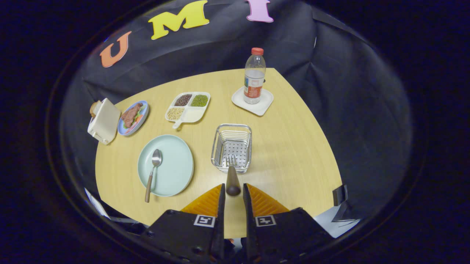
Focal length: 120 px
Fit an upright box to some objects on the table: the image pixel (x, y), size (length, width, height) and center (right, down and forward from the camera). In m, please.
- light green plate: [174, 172], [0.214, 0.208, 0.027], [-0.219, 0.111, 0.290] m

